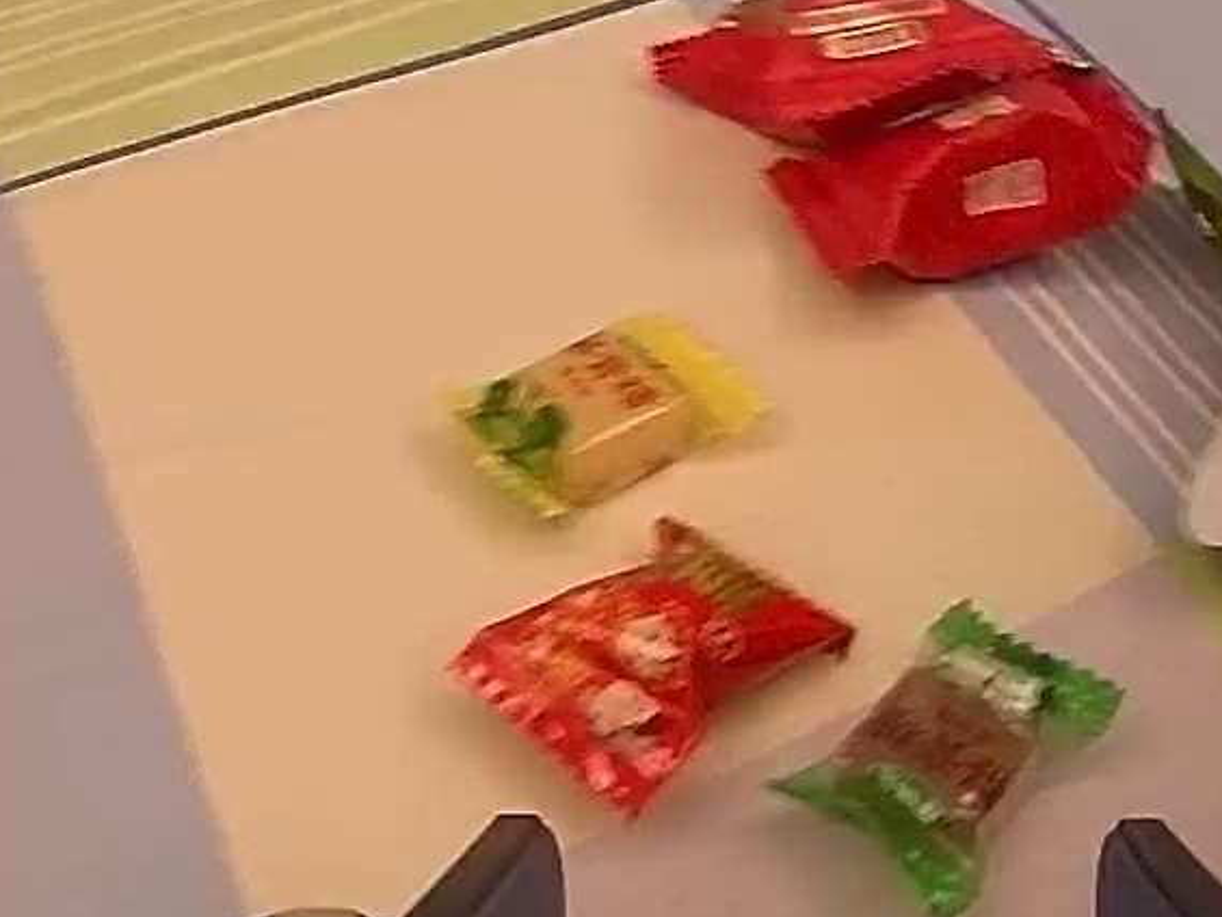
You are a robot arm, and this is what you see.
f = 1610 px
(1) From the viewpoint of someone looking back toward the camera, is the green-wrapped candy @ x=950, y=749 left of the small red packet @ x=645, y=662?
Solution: yes
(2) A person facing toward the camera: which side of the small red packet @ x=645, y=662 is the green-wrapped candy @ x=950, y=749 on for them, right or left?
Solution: left
